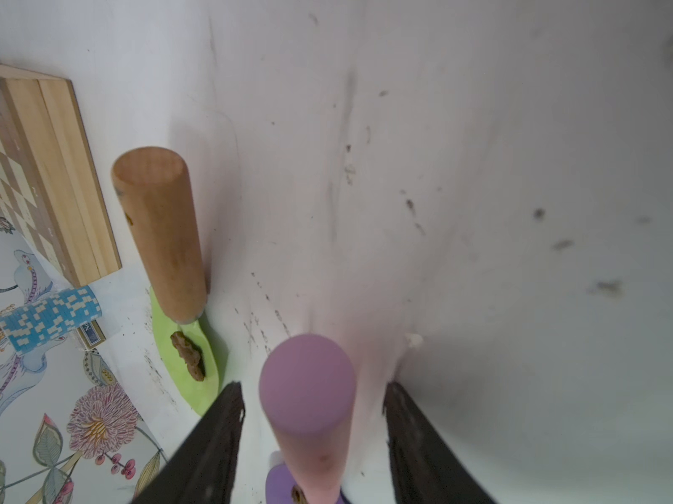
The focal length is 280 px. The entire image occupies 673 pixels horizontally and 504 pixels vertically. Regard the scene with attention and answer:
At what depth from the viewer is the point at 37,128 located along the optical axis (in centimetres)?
13.4

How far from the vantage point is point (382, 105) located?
6.8cm

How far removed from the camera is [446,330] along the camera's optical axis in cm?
8.3

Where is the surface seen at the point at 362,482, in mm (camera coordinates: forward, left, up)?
(136, -11, -99)

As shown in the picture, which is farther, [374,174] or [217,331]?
[217,331]

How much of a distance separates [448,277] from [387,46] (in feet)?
0.18

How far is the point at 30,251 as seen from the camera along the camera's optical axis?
415mm

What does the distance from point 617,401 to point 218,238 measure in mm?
131

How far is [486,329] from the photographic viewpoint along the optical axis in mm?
77

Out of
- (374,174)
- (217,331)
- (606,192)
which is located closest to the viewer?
(606,192)

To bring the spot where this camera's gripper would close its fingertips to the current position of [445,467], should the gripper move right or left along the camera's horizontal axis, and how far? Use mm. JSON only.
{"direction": "right", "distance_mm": 32}

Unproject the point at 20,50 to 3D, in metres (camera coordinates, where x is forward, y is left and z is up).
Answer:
(0.159, 0.205, 0.122)

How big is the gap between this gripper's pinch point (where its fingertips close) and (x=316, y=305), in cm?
3.0

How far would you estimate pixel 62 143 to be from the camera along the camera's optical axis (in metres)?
0.14

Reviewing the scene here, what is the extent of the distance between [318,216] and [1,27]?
26.4cm

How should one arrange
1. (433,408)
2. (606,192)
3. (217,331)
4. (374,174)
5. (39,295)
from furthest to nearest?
(39,295) → (217,331) → (433,408) → (374,174) → (606,192)

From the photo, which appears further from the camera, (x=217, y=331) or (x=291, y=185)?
(x=217, y=331)

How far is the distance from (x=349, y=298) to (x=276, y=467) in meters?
0.14

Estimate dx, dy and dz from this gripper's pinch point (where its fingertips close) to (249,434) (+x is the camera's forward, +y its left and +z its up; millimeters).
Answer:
(88, 50, -64)

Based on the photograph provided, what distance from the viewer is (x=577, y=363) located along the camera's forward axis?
0.07 m

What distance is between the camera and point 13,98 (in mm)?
123

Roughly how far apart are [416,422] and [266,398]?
0.04 meters

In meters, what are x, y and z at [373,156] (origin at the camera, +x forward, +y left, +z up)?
(0.074, -0.009, 0.023)

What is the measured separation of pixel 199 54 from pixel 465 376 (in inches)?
5.00

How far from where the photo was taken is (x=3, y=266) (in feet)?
1.27

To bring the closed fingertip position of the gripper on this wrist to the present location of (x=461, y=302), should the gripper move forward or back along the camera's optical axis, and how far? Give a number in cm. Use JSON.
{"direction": "back", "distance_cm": 1.9}
